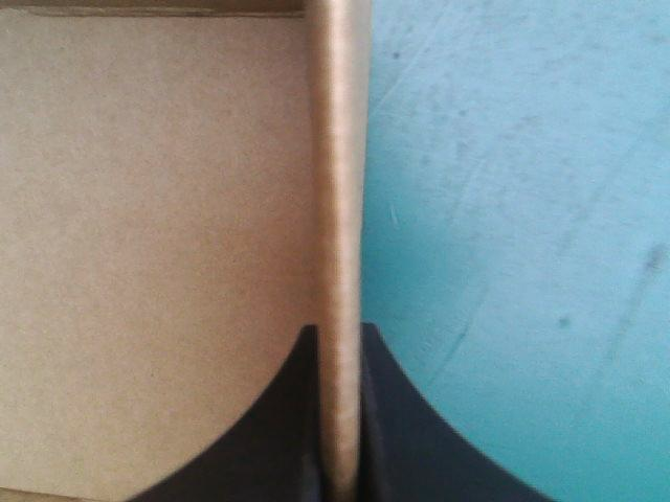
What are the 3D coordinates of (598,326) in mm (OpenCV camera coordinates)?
(98, 37, 193)

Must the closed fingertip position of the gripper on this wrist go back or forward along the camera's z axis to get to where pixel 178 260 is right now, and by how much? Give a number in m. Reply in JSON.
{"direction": "forward", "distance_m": 0.050}

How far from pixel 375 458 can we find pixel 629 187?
0.514 ft

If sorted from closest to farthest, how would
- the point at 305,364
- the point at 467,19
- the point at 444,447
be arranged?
the point at 444,447 → the point at 305,364 → the point at 467,19

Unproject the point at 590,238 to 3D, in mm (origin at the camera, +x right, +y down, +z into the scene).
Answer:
(92, 4, 187)

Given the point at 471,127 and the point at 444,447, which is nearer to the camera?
the point at 444,447

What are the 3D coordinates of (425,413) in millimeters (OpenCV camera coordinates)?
(15, 30, 83)

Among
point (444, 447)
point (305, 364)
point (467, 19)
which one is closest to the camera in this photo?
point (444, 447)

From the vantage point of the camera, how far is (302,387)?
0.090 meters

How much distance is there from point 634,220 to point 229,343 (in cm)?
14.8

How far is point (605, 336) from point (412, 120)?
107mm

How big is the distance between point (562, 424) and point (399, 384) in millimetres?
141

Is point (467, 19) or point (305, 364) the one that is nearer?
point (305, 364)

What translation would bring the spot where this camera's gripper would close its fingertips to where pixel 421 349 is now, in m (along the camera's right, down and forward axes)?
(0.032, 0.015, 0.077)

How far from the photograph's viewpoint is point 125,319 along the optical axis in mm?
178

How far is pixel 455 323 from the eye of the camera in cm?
19.6

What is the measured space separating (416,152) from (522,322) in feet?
0.248

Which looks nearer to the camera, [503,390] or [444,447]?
[444,447]

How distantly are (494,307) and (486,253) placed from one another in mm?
21

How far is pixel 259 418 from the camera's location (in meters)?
0.080

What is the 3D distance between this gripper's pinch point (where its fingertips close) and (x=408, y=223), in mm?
80

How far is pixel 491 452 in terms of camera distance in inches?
8.01

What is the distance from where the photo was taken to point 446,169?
7.32 inches

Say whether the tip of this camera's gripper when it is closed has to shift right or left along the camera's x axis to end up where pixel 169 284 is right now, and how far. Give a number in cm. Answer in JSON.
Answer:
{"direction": "left", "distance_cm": 5.7}

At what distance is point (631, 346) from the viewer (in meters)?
0.193

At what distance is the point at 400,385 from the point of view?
92 millimetres

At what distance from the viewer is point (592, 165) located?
0.599 feet
